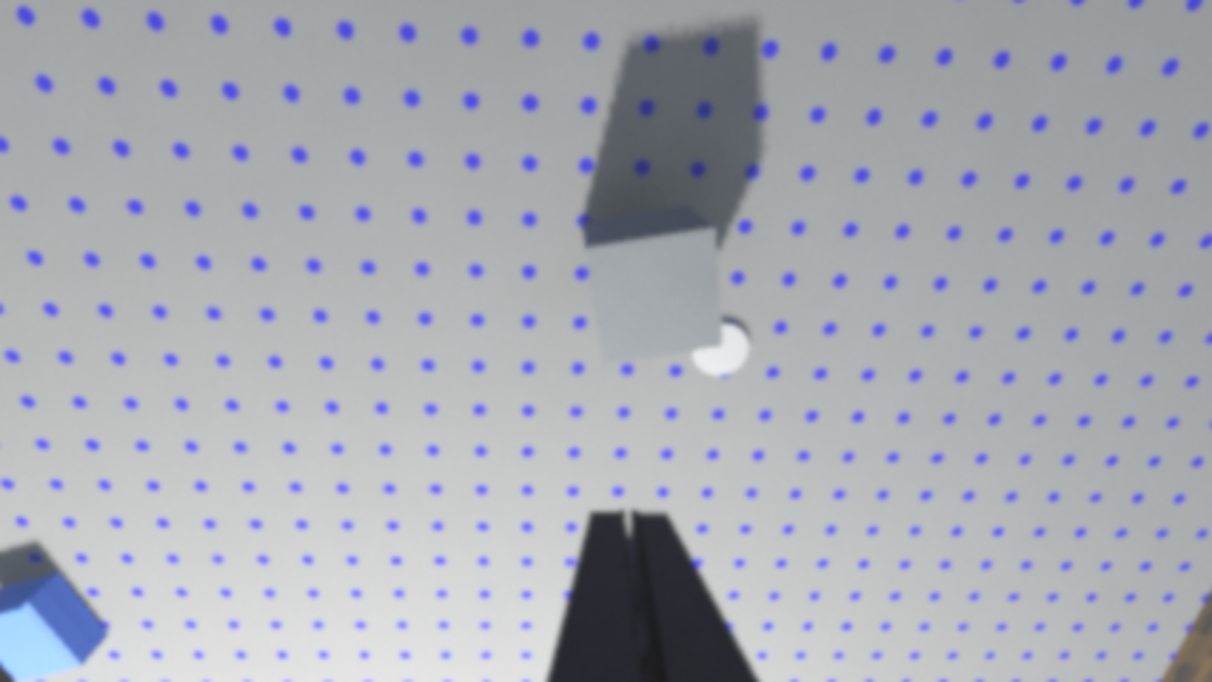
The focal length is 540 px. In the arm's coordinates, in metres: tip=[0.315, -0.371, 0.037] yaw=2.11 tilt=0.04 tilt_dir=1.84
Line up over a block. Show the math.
Block: pixel (38, 629)
Going straight down, the gripper lands at: (596, 332)
Error right in the image ≈ -0.217 m
Error up in the image ≈ -0.122 m
Image right, in the arm's axes = (cos(yaw), sin(yaw)) = (cos(2.11), sin(2.11)) = (-0.513, 0.858)
Image up, in the arm's axes = (-sin(yaw), cos(yaw)) = (-0.858, -0.513)
Move = error right × image right + error up × image up = -0.217 × (-0.513, 0.858) + (-0.122) × (-0.858, -0.513) = (0.216, -0.124) m
Target = tip + move = (0.315, -0.371) + (0.216, -0.124) = (0.531, -0.495) m
Distance to move = √(0.216² + (-0.124)²) = 0.249 m
Lined up before the move (within 0.02 m)? 0.249 ≥ 0.02, so no
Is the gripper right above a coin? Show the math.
Coin: pixel (728, 355)
Going straight down, the gripper lands at: (596, 332)
Error right in the image ≈ 0.049 m
Error up in the image ≈ -0.008 m
Image right, in the arm's axes = (cos(yaw), sin(yaw)) = (cos(2.11), sin(2.11)) = (-0.513, 0.858)
Image up, in the arm's axes = (-sin(yaw), cos(yaw)) = (-0.858, -0.513)
Move = error right × image right + error up × image up = 0.049 × (-0.513, 0.858) + (-0.008) × (-0.858, -0.513) = (-0.018, 0.046) m
Target = tip + move = (0.315, -0.371) + (-0.018, 0.046) = (0.297, -0.325) m
Distance to move = √((-0.018)² + 0.046²) = 0.049 m
Lined up (within 0.02 m)? 0.049 ≥ 0.02, so no
